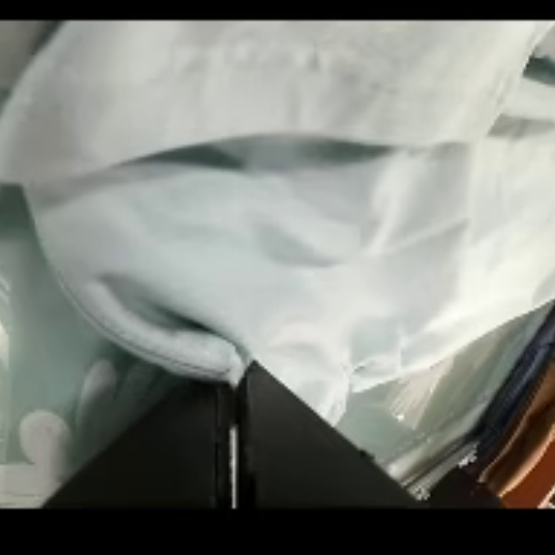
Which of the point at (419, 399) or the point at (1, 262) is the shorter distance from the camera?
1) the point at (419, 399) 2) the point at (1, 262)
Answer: 2
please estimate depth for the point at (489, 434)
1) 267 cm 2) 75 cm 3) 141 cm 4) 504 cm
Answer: 2
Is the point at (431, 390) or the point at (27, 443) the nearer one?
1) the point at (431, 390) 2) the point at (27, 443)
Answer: 2
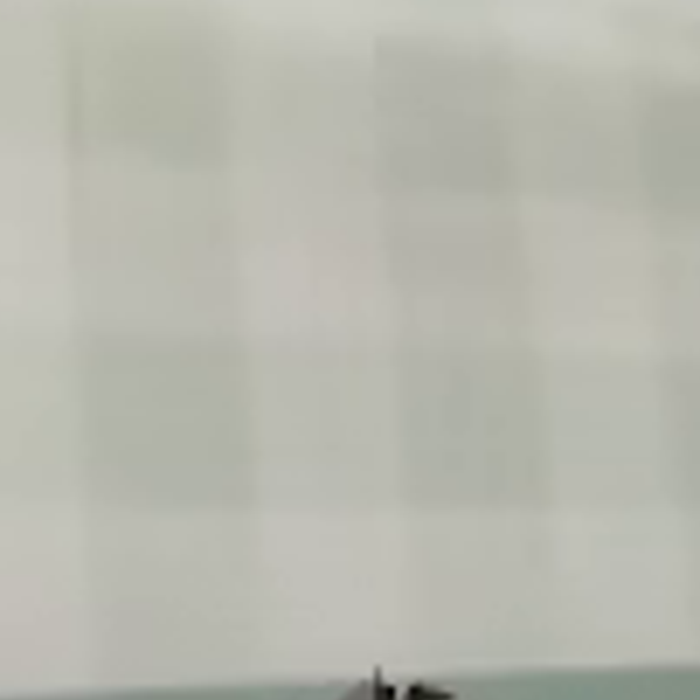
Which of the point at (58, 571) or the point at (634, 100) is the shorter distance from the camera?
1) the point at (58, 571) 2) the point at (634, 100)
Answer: 1
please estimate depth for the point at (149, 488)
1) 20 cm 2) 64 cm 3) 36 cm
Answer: 3
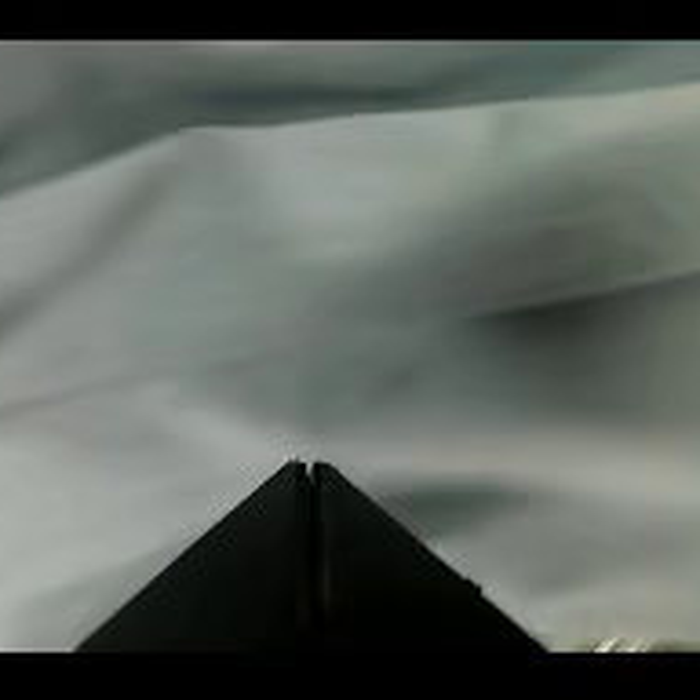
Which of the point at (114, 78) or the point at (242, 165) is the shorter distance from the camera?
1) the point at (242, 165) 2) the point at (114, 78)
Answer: 2
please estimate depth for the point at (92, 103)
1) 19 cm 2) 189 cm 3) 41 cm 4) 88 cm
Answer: 1
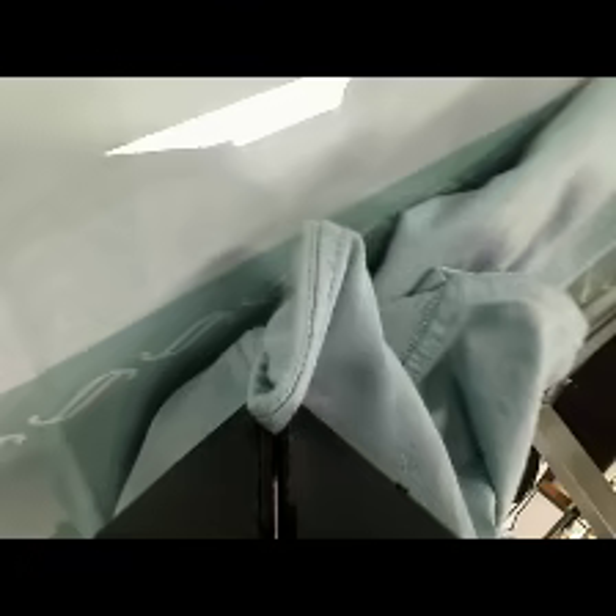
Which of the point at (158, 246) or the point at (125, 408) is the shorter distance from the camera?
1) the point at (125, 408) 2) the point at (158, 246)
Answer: 2
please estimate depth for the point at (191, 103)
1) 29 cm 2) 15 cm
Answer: 2
